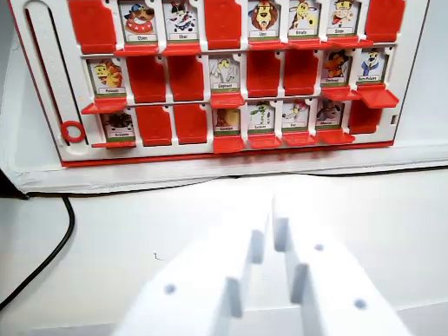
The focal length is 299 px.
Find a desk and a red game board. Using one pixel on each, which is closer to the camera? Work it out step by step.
Desk: at (132, 228), depth ~ 28.1 cm
Red game board: at (219, 15), depth ~ 23.0 cm
Compare the depths: 23.0 < 28.1
Closer: red game board
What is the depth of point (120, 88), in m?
0.256
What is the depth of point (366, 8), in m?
0.239
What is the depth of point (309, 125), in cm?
28.5
